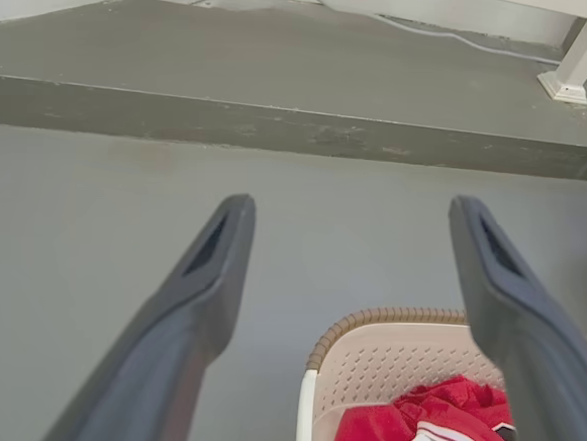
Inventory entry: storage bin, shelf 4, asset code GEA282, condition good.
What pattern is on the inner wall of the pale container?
Rows of small holes or dimples

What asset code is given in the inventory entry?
The asset code is GEA282.

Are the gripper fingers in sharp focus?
No, the gripper fingers look soft and blurry.

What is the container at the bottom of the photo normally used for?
It is normally used for holding or carrying household items such as laundry.

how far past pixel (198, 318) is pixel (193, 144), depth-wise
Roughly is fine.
588 mm

